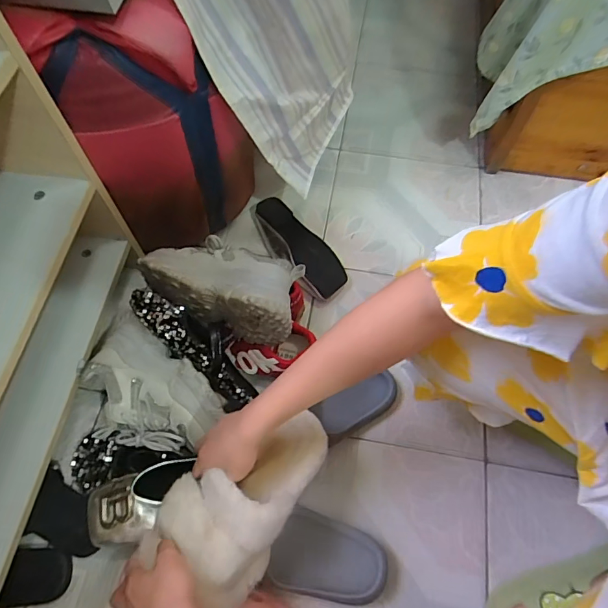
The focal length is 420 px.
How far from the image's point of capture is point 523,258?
265mm

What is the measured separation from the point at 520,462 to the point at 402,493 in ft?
0.632

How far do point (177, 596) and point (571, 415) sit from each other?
1.288 ft

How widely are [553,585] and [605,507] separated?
7.77 inches

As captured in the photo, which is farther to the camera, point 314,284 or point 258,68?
point 314,284

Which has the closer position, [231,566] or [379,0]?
[231,566]

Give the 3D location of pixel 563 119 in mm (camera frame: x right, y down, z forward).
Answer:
(476, -338, 773)

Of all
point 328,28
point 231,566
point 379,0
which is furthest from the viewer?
point 379,0

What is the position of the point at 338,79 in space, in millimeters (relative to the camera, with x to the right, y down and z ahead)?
(54, -355, 667)

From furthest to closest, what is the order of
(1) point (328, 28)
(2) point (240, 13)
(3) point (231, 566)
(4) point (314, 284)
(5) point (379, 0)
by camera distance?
(5) point (379, 0), (4) point (314, 284), (1) point (328, 28), (2) point (240, 13), (3) point (231, 566)

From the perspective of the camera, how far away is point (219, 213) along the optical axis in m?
0.782

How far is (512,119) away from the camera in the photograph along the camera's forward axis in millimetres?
760

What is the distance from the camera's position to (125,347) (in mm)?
607

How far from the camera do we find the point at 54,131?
0.510 m

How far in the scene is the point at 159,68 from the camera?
50.1cm

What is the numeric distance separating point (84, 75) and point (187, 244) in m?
0.351

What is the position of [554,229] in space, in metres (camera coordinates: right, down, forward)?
(0.149, -0.044, 0.250)

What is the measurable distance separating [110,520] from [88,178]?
0.452 m

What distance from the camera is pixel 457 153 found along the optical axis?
3.032 feet

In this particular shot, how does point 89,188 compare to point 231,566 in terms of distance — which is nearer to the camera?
point 231,566

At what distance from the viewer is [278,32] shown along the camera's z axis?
1.824 feet

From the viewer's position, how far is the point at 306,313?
30.09 inches

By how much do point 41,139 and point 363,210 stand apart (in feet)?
1.843
